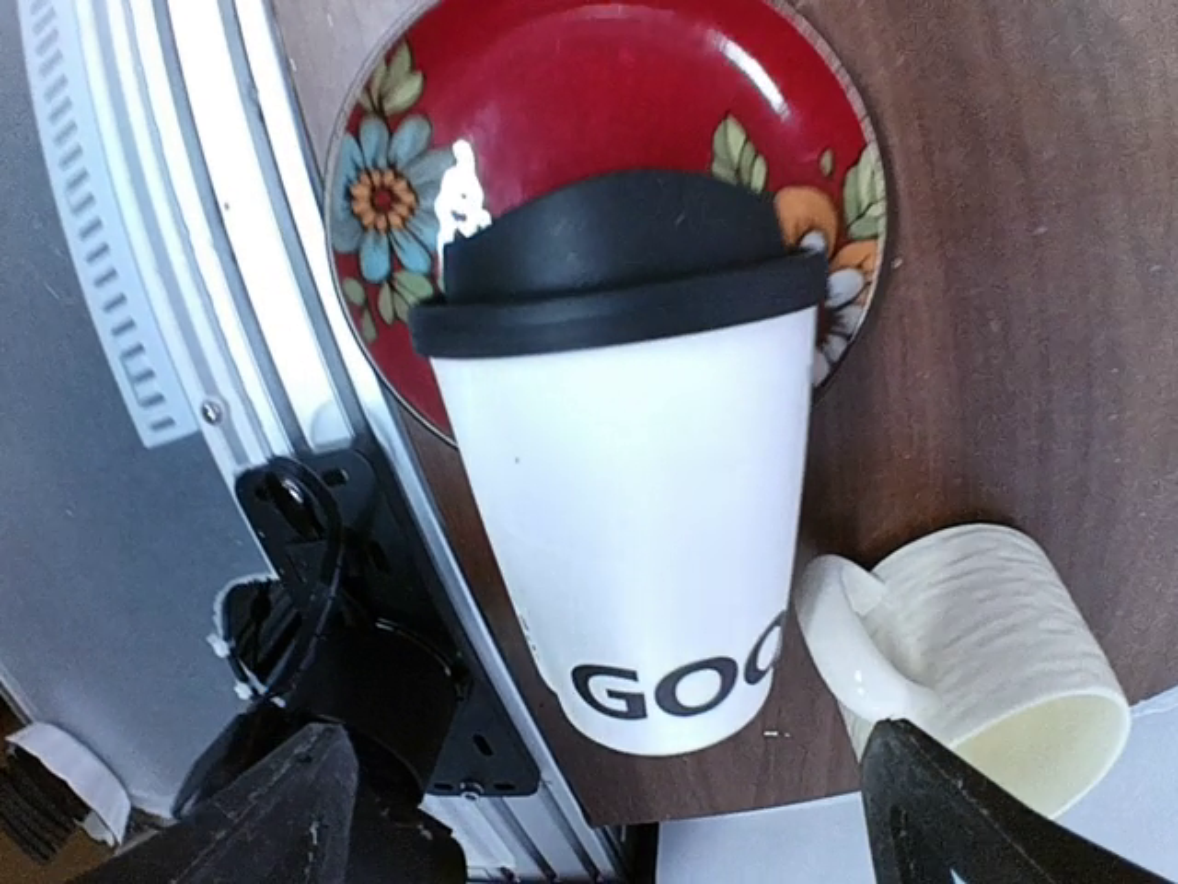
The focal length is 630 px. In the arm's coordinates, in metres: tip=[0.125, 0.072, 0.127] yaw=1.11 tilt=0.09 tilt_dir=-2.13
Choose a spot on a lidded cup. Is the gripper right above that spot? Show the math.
Lidded cup: at (635, 498)
Where the gripper would land: (623, 612)
Offset right in the image ≈ 0.002 m
Offset up in the image ≈ 0.029 m
Image right, in the arm's axes = (cos(yaw), sin(yaw)) = (cos(1.11), sin(1.11)) = (0.445, 0.896)
Image up, in the arm's axes = (-sin(yaw), cos(yaw)) = (-0.896, 0.445)
Move = offset right × image right + offset up × image up = 0.002 × (0.445, 0.896) + 0.029 × (-0.896, 0.445) = (-0.025, 0.015) m
Goal = tip + move = (0.125, 0.072) + (-0.025, 0.015) = (0.100, 0.087) m
Distance to move = √((-0.025)² + 0.015²) = 0.029 m
Lined up (within 0.02 m)? 0.029 ≥ 0.02, so no
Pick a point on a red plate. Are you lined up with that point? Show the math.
Red plate: at (553, 102)
Where the gripper would land: (623, 612)
Offset right in the image ≈ -0.022 m
Offset up in the image ≈ 0.111 m
Image right, in the arm's axes = (cos(yaw), sin(yaw)) = (cos(1.11), sin(1.11)) = (0.445, 0.896)
Image up, in the arm's axes = (-sin(yaw), cos(yaw)) = (-0.896, 0.445)
Move = offset right × image right + offset up × image up = -0.022 × (0.445, 0.896) + 0.111 × (-0.896, 0.445) = (-0.109, 0.030) m
Goal = tip + move = (0.125, 0.072) + (-0.109, 0.030) = (0.016, 0.102) m
Distance to move = √((-0.109)² + 0.030²) = 0.113 m
Lined up (within 0.02 m)? 0.113 ≥ 0.02, so no
